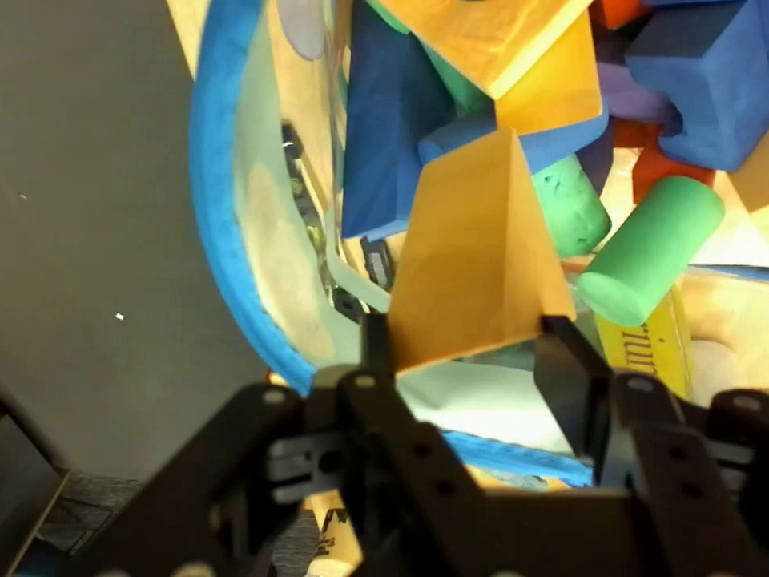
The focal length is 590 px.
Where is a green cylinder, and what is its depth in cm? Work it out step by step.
Location: (626, 281)
Edges: (601, 314), (701, 184)
Apparent size = sqrt((701 - 601)^2 + (314 - 184)^2) = 164 px
Real size ≈ 8.2 cm
Distance = focal length * real size / apparent size = 590 * 8.2 / 164 = 29.5 cm
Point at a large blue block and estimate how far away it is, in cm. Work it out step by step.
Location: (398, 97)
Edges: (347, 119), (442, 124)
Apparent size = sqrt((442 - 347)^2 + (124 - 119)^2) = 95 px
Real size ≈ 4.8 cm
Distance = focal length * real size / apparent size = 590 * 4.8 / 95 = 29.8 cm
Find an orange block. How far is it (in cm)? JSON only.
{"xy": [654, 167], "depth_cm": 31.7}
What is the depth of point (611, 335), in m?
0.34
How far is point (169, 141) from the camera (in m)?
1.70
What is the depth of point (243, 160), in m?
0.17
